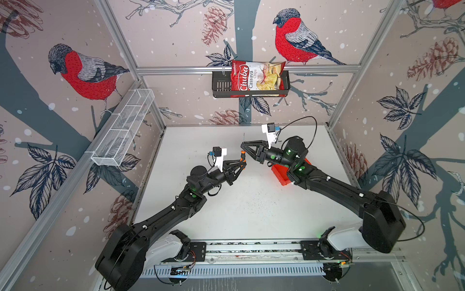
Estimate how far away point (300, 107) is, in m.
1.186
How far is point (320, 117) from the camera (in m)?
1.217
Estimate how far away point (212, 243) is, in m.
0.780
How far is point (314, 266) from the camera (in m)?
0.715
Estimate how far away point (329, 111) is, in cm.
120.4
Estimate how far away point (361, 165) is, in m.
0.970
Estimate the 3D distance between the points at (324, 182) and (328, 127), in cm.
84.3
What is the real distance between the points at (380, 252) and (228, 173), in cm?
47.2
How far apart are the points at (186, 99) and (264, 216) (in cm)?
82.6
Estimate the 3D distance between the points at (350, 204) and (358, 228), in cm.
10.4
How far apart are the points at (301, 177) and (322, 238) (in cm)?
28.0
